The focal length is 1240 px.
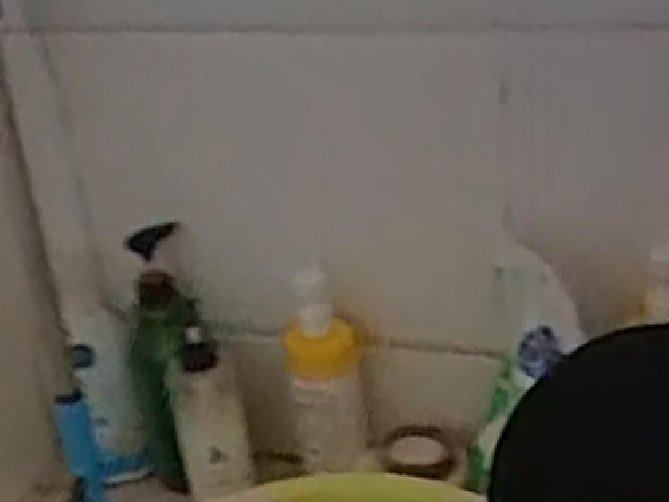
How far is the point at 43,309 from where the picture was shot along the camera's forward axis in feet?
3.874

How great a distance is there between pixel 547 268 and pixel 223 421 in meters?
0.365

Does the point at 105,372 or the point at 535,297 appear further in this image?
the point at 105,372

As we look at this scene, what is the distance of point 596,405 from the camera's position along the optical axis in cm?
47.2

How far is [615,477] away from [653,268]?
0.608m

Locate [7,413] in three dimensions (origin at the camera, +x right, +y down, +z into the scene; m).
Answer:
(-0.329, 0.163, 1.236)

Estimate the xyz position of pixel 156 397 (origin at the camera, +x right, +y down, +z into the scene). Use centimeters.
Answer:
(-18.3, 15.1, 127.3)

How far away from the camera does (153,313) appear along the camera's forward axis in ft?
4.033

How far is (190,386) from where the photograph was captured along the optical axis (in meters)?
1.185

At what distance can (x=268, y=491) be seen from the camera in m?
1.030

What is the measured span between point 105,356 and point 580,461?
2.825ft

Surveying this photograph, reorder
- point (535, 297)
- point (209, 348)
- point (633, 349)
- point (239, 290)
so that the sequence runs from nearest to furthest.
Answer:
point (633, 349), point (535, 297), point (209, 348), point (239, 290)

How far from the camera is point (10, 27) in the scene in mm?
1095

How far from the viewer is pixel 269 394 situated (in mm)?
1208

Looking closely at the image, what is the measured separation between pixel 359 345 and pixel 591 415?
30.13 inches

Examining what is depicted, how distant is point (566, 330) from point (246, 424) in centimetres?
33.0

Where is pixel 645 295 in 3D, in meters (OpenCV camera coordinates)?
(0.272, 0.039, 1.097)

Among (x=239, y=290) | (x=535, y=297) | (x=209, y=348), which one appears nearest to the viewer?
(x=535, y=297)

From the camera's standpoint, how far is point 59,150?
3.933ft

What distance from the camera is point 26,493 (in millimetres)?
1306

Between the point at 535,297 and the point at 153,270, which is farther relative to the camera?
the point at 153,270

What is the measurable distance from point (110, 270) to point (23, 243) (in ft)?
0.492

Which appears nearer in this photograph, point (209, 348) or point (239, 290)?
point (209, 348)
